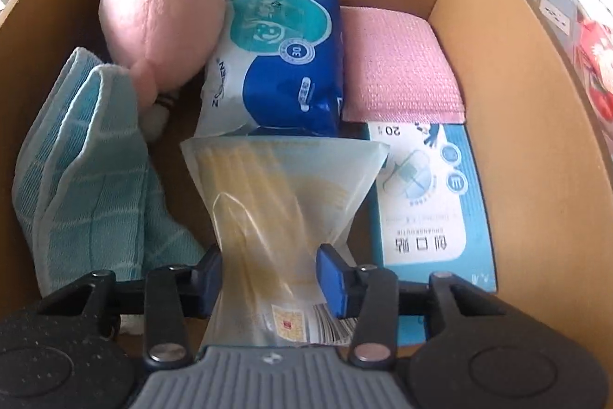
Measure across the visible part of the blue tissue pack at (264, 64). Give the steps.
Physical span ≈ 7.7 cm
Opposite edges: (212, 56), (342, 76)
Span in the image = √((342 − 212)² + (76 − 56)²) = 132 px
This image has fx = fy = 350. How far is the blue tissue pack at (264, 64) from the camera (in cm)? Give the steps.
Distance from the camera = focal length × physical span / span in the image = 350 × 7.7 / 132 = 20.4 cm
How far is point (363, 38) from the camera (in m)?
0.23
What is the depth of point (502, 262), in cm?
15.8
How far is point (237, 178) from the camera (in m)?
0.17
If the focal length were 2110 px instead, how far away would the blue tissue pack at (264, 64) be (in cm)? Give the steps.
Distance from the camera = focal length × physical span / span in the image = 2110 × 7.7 / 132 = 123.1 cm
